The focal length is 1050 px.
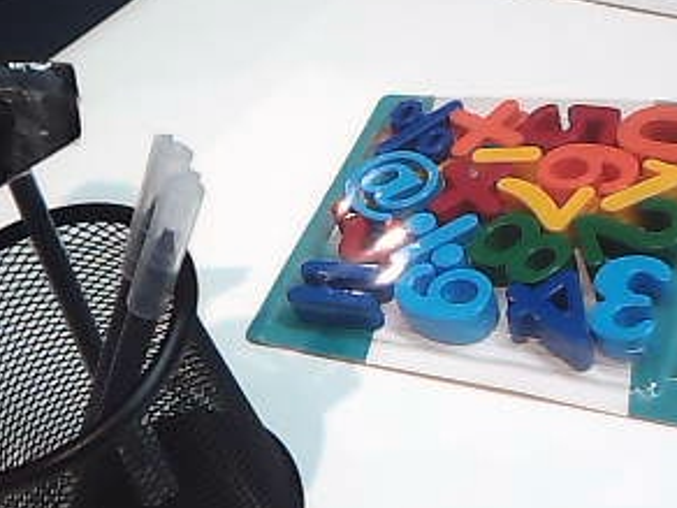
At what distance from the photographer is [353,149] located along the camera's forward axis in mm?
420

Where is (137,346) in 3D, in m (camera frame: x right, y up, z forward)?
(-0.048, -0.023, 0.252)

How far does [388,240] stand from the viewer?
36.4 cm

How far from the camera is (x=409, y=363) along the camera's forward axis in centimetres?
33.9

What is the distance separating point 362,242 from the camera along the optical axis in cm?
36.7

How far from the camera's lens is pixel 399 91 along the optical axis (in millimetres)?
437

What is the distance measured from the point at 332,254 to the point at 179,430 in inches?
5.51

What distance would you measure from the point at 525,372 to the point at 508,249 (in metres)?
0.046

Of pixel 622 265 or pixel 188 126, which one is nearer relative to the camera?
pixel 622 265

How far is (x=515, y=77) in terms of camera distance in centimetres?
42.2

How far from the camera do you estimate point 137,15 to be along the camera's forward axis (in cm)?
55.0

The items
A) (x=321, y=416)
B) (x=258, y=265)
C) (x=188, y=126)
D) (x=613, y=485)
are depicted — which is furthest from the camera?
(x=188, y=126)

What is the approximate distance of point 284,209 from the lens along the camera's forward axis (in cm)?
40.8

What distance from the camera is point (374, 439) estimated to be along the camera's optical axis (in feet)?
1.063

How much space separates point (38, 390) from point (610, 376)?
16.6cm

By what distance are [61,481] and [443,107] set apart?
0.227 metres

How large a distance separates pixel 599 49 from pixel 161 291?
23.8 centimetres

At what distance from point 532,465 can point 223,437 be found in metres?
0.092

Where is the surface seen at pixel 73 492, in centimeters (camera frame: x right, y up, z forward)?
(-6.0, -5.5, 23.4)

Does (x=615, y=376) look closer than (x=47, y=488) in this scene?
No

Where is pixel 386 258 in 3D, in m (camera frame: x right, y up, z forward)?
(0.016, -0.002, 0.359)

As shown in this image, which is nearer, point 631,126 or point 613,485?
point 613,485

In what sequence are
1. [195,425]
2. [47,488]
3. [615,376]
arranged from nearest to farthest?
[47,488], [195,425], [615,376]
